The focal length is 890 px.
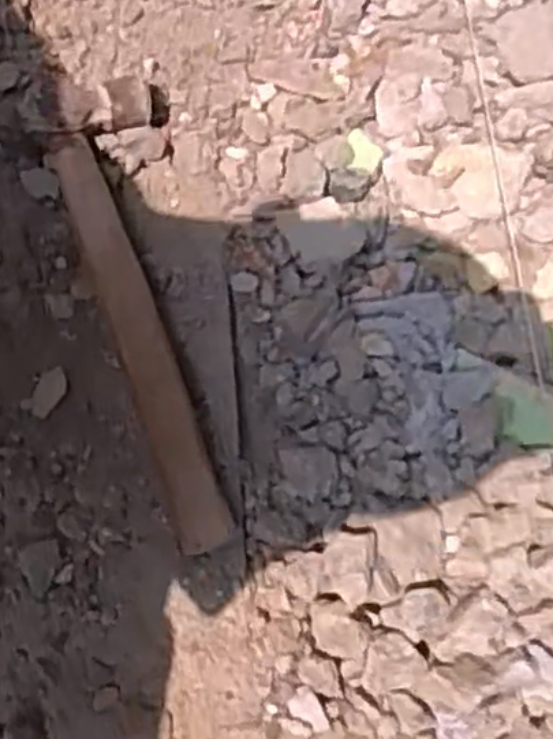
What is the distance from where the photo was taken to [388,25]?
65.9cm

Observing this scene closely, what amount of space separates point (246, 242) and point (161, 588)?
0.765ft

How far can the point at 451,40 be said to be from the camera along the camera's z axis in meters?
0.645

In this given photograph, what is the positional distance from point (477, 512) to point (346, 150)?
0.251m

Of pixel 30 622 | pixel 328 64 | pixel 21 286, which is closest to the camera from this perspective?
pixel 30 622

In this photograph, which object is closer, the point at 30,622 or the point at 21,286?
the point at 30,622

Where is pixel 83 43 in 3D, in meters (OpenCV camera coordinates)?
(-0.140, -0.237, 0.620)

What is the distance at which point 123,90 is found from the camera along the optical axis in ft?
1.846

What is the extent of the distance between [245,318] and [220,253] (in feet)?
0.158

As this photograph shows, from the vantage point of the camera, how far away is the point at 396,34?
0.655 meters

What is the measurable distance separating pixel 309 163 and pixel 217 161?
62 mm

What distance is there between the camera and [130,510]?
0.537m

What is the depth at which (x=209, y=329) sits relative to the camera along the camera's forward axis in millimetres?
575

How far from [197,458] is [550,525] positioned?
218 mm

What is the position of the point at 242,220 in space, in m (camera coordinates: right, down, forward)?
(-0.025, -0.102, 0.602)

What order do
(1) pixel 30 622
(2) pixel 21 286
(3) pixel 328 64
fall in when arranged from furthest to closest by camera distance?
(3) pixel 328 64 → (2) pixel 21 286 → (1) pixel 30 622

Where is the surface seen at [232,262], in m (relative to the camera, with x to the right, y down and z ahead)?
(-0.031, -0.072, 0.592)

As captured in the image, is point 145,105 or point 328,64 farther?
point 328,64

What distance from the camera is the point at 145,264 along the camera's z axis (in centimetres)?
58.4

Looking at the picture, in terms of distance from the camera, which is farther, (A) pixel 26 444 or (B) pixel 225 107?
(B) pixel 225 107

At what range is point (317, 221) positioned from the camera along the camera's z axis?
59.6 cm

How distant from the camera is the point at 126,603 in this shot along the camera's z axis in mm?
524

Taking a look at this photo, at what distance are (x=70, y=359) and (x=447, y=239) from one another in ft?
0.861
